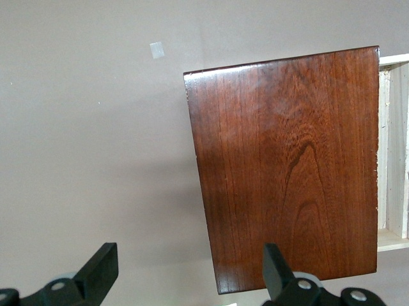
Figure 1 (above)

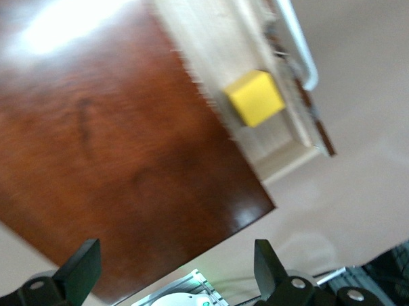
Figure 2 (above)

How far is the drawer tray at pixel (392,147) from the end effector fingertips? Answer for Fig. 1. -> Approximately 16.9 inches
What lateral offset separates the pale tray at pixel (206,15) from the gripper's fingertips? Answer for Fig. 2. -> Right: 1.0 inches
